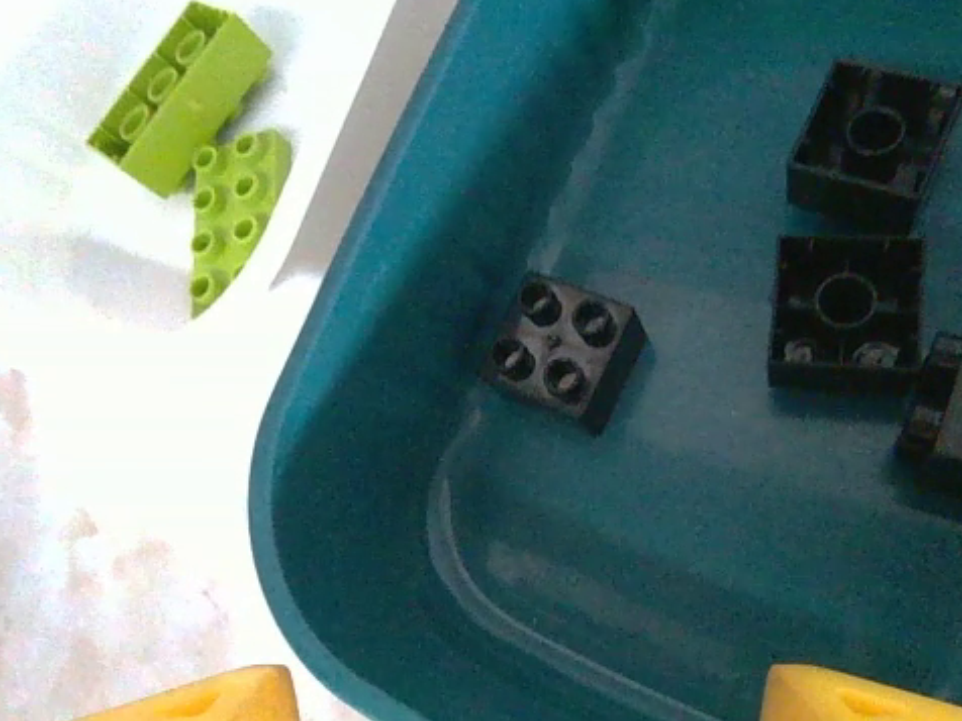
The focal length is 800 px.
1. Is the claw hovering to the right of the studded lime brick @ 190,85?
yes
2. in the photo, does the teal tub @ 562,608 have to go down or up to get to the studded lime brick @ 190,85?
up
3. From the camera's view, to reach the teal tub @ 562,608, which way must the studded lime brick @ 190,85 travel horizontally?
right
